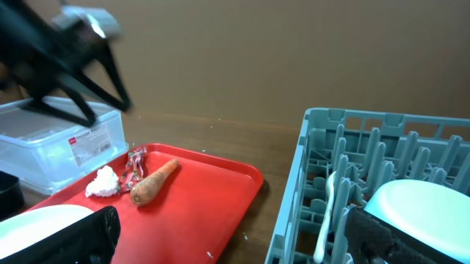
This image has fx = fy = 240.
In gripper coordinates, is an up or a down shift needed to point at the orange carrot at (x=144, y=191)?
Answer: down
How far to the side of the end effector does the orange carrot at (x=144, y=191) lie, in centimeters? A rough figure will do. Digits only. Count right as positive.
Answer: -14
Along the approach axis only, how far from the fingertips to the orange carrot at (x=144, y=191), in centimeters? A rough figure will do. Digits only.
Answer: 22
